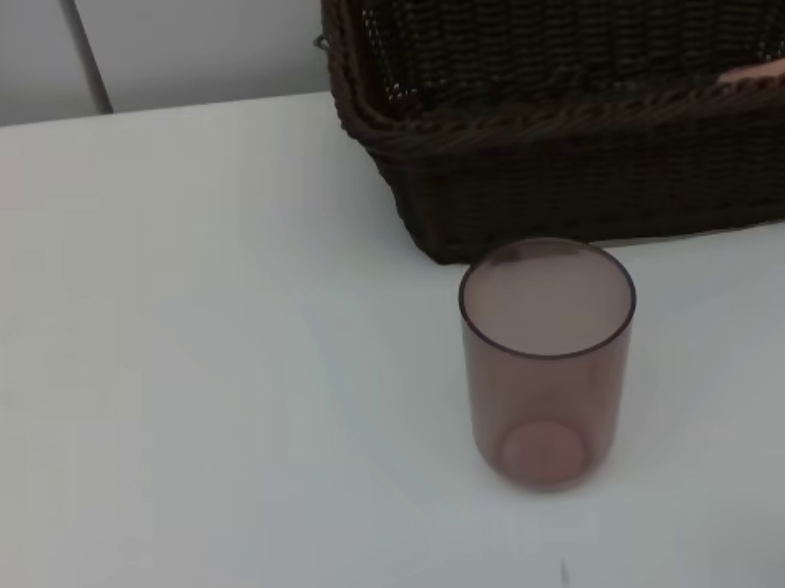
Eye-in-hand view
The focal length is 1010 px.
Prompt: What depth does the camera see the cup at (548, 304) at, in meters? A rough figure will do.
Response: approx. 0.43 meters

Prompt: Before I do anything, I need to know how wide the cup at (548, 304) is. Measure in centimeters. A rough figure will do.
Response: approx. 6 centimeters

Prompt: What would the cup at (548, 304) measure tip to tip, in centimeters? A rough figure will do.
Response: approx. 11 centimeters

